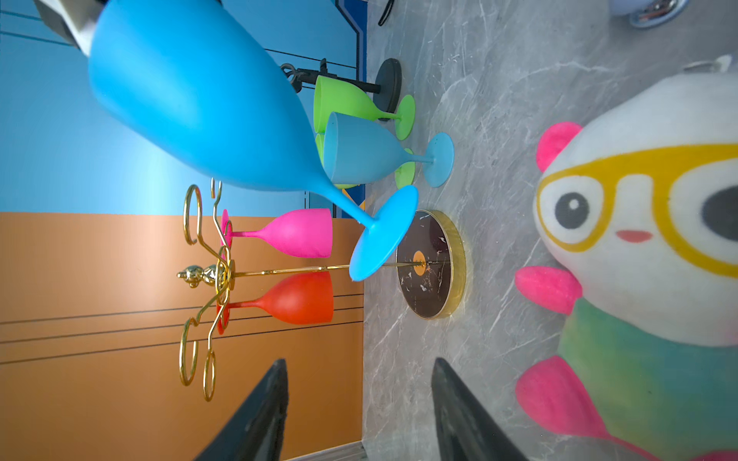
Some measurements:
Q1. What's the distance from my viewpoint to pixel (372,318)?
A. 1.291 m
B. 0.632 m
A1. B

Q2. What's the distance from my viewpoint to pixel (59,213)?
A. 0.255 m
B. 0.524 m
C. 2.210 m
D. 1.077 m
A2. B

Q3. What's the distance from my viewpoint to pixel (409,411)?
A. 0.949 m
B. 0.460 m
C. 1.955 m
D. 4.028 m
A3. B

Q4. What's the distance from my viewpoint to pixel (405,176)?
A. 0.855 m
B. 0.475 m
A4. B

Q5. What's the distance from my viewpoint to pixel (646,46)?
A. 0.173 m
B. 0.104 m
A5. A

